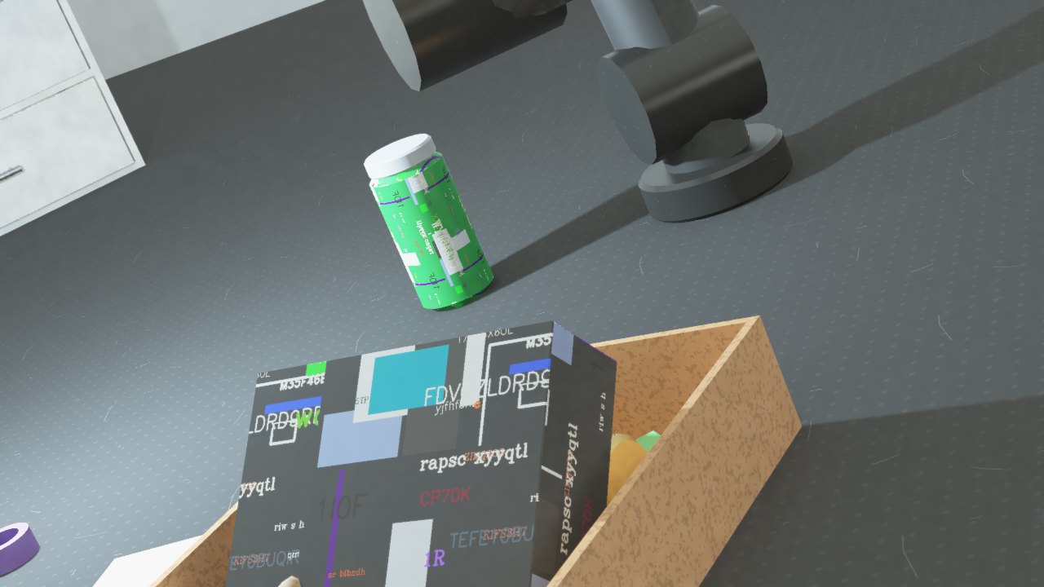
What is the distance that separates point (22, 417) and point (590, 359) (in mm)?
957

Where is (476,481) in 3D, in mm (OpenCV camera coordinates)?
(-23, 97, 945)

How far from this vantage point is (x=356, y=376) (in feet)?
3.358

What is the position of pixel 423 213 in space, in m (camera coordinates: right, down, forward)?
(-0.082, -0.067, 1.527)

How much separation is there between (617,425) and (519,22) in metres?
0.267

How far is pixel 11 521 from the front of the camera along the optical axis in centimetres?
149.6

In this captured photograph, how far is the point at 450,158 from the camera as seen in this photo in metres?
2.083

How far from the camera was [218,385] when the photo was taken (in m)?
1.622

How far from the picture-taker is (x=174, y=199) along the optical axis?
8.207 ft

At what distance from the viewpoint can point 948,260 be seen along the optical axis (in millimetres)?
1233

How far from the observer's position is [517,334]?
96.6 cm

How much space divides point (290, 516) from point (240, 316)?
0.813 meters

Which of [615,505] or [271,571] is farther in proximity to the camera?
[271,571]

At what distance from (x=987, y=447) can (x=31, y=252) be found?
183.5 cm

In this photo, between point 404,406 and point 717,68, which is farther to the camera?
point 717,68

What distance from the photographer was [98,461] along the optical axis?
155.4cm

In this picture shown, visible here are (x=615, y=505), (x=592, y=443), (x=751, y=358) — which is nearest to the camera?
(x=615, y=505)
